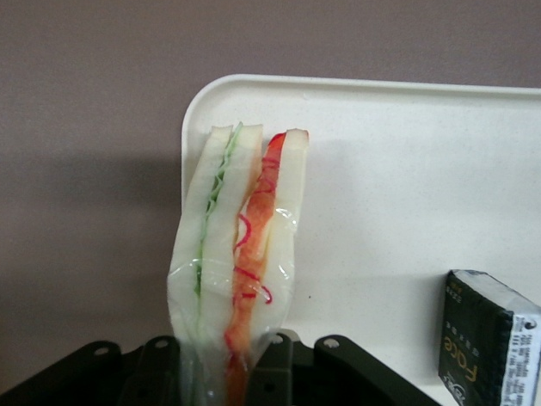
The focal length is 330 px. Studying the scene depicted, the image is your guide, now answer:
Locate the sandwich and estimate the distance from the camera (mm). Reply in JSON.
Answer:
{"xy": [238, 253], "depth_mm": 118}

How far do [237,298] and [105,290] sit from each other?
0.15m

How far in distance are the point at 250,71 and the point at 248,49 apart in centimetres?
1.3

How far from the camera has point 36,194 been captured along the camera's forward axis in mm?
214

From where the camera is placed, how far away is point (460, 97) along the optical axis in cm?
19.9

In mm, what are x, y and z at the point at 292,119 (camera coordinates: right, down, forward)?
(13, -51, 202)

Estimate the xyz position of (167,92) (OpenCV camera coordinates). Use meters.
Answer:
(-0.063, -0.067, 0.203)

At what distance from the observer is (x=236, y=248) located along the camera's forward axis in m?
0.12

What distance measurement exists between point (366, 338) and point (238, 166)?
0.16 metres

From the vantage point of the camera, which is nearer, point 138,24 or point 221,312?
point 221,312

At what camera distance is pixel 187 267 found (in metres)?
0.12

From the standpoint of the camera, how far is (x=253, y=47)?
0.20 m

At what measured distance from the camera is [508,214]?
0.683 ft

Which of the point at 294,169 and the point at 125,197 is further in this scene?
the point at 125,197

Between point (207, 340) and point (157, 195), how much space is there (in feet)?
0.41

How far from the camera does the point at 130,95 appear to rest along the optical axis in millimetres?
204

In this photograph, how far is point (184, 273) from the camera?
11.7 centimetres
